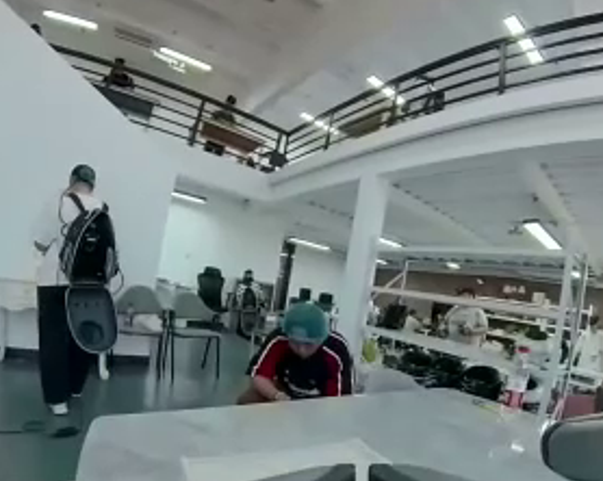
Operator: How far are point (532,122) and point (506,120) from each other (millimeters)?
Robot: 228 millimeters
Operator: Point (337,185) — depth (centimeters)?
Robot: 412.1 centimeters
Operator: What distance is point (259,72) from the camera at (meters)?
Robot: 7.450 meters
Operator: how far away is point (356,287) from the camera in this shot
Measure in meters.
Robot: 3.352 meters
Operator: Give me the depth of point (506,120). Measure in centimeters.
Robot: 227.2 centimeters
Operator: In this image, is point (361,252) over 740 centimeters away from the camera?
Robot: nope
